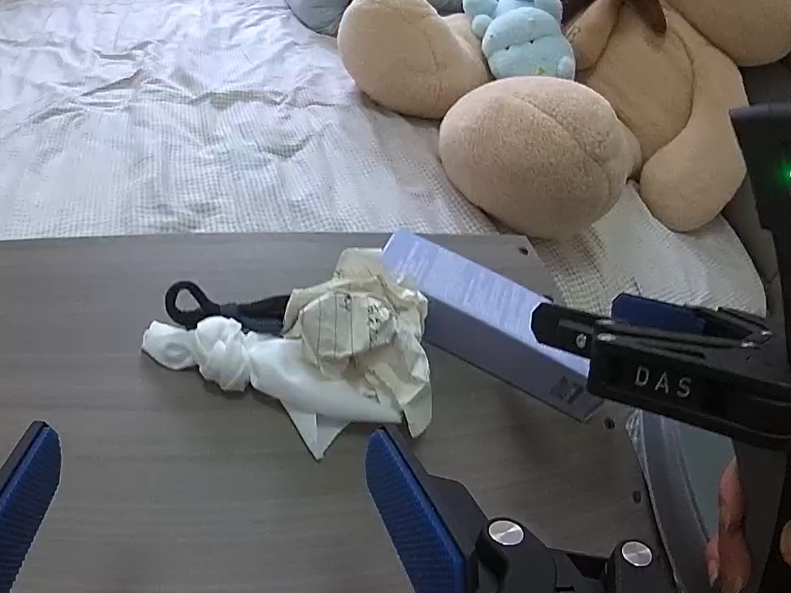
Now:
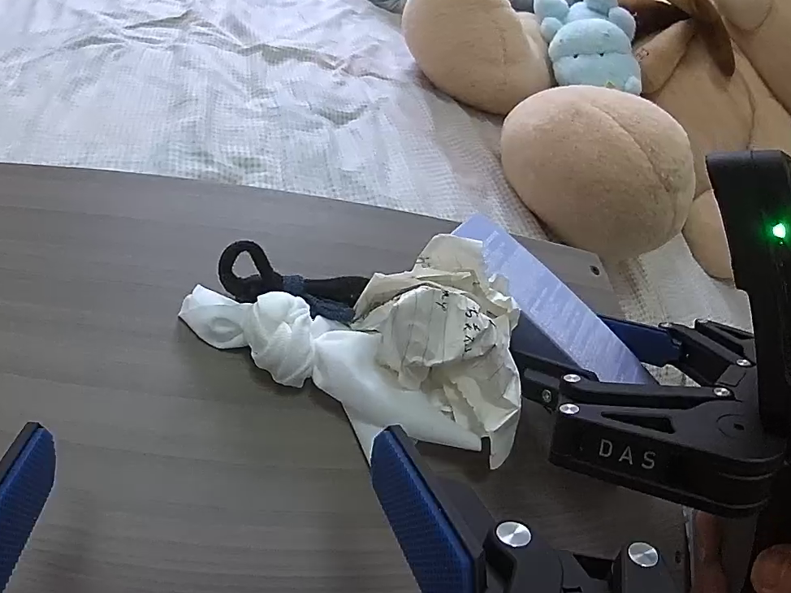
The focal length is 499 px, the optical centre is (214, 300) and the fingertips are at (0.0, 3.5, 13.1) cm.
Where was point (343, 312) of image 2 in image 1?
[275, 325]
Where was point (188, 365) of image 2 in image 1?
[152, 385]
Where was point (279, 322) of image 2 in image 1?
[215, 341]
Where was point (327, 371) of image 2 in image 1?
[259, 374]
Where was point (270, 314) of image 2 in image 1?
[207, 335]
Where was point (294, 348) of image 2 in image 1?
[229, 359]
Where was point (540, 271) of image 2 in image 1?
[462, 264]
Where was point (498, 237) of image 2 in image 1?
[420, 242]
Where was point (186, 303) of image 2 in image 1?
[145, 337]
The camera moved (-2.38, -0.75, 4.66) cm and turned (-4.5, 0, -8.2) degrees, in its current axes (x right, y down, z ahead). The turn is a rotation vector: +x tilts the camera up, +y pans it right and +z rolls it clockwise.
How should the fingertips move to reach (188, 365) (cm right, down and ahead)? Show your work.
In image 1: (152, 385)
Lens distortion: small
Corrected for the turn = (152, 385) rotated by (4.5, 0, 8.2) degrees = (144, 336)
Disparity in x = 144 - 188 = -44 px
Pixels from centre = 144 - 214 = -70 px
Depth = (focal length * move right - pixels from centre * move ahead) / disparity = (499 * (-2.38) - (-70) * 4.66) / (-44) = (-1187.62 - (-326.2)) / (-44) = -861.42 / (-44) = 19.6 cm
Right of the camera = (x - centre x) * depth / focal length = (188 - 214) * 19.6 / 499 = -1.0 cm
Down from the camera = (y - centre y) * depth / focal length = (365 - 300) * 19.6 / 499 = 2.6 cm
From the fingertips = (right, down, depth) - fingertips = (-1.0, 2.6, 19.6) - (0.0, 3.5, 13.1) = (-1.0, -0.9, 6.5) cm
Would closing now pinch that exact spot? no
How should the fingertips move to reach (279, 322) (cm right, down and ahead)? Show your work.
In image 1: (215, 341)
Lens distortion: small
Corrected for the turn = (215, 341) rotated by (4.5, 0, 8.2) degrees = (212, 302)
Disparity in x = 212 - 279 = -67 px
Pixels from centre = 212 - 214 = -2 px
Depth = (focal length * move right - pixels from centre * move ahead) / disparity = (499 * (-2.38) - (-2) * 4.66) / (-67) = (-1187.62 - (-9.32)) / (-67) = -1178.3 / (-67) = 17.6 cm
Right of the camera = (x - centre x) * depth / focal length = (279 - 214) * 17.6 / 499 = 2.3 cm
Down from the camera = (y - centre y) * depth / focal length = (322 - 300) * 17.6 / 499 = 0.8 cm
From the fingertips = (right, down, depth) - fingertips = (2.3, 0.8, 17.6) - (0.0, 3.5, 13.1) = (2.3, -2.7, 4.5) cm
Would closing now pinch that exact spot? no
